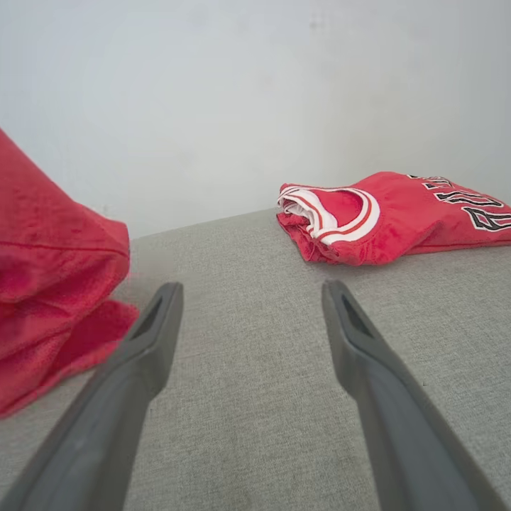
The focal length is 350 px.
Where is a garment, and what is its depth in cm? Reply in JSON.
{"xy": [392, 217], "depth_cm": 29.5}
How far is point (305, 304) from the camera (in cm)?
25.9
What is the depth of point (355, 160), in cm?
59.0
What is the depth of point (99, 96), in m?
0.49
